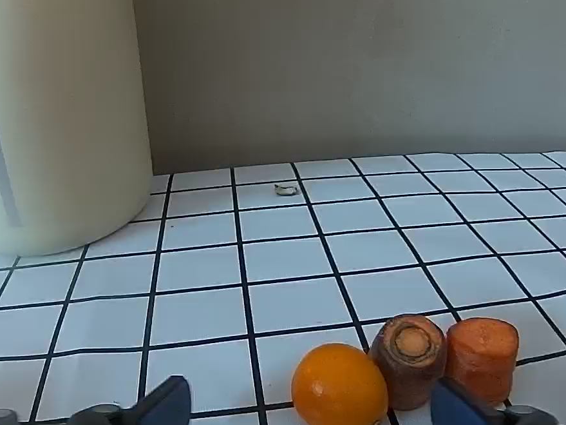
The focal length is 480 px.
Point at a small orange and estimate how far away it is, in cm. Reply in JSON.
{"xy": [338, 389], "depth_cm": 15.4}
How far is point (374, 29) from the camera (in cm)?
35.2
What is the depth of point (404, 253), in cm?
26.9
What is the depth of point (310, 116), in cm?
38.3
